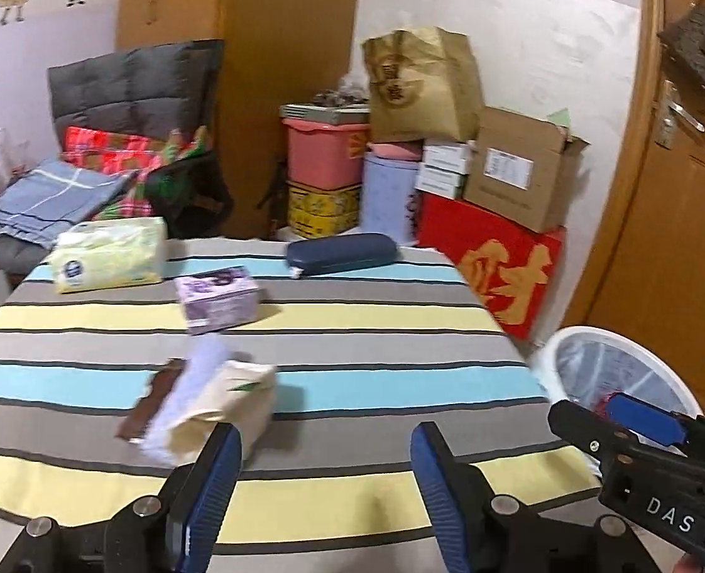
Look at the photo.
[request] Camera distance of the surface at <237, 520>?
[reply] The camera is 18.5 cm from the surface at <237, 520>.
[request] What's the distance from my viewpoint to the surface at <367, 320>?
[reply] Somewhere near 38.6 cm.
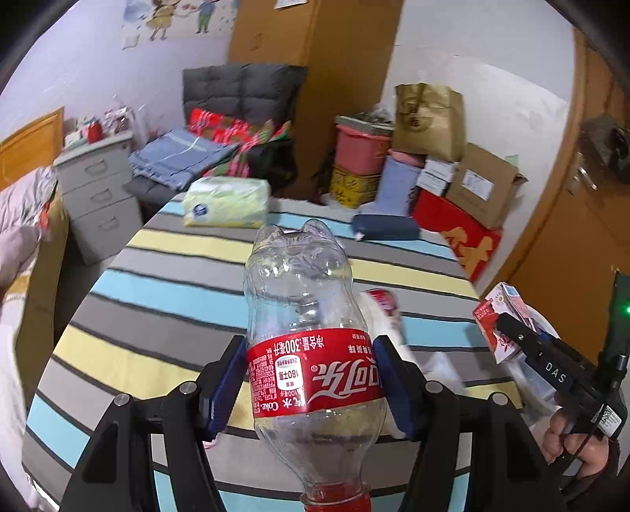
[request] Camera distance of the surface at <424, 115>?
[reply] The camera is 68.8 cm from the surface at <424, 115>.
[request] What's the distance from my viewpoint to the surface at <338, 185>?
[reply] Somewhere near 109.6 cm.
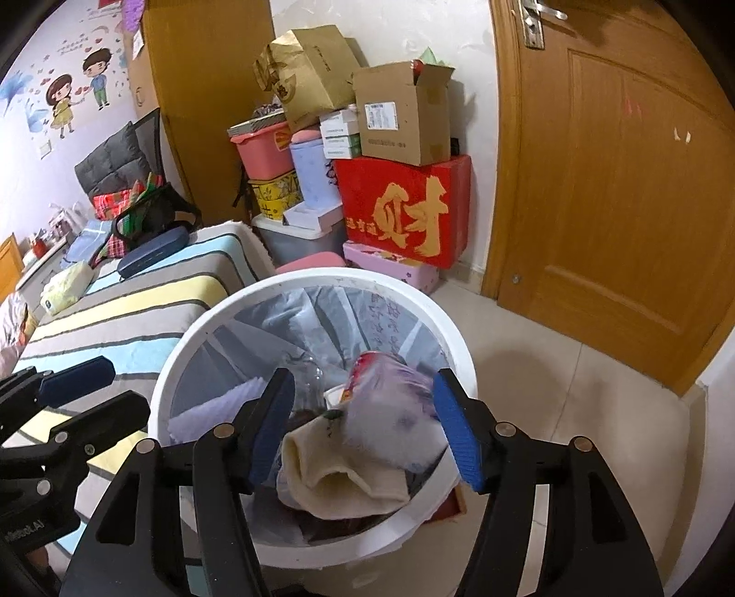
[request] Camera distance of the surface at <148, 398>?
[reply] The camera is 17.7 cm from the surface at <148, 398>.
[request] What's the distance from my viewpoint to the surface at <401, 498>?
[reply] Somewhere near 11.4 cm.
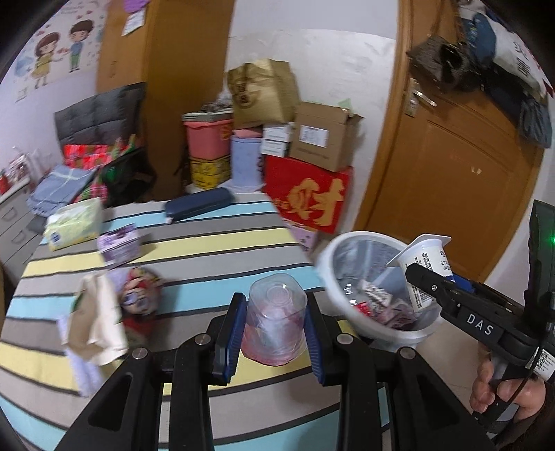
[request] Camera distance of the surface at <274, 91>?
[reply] The camera is 70.0 cm from the surface at <274, 91>.
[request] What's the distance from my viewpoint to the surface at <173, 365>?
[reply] Somewhere near 6.4 cm.
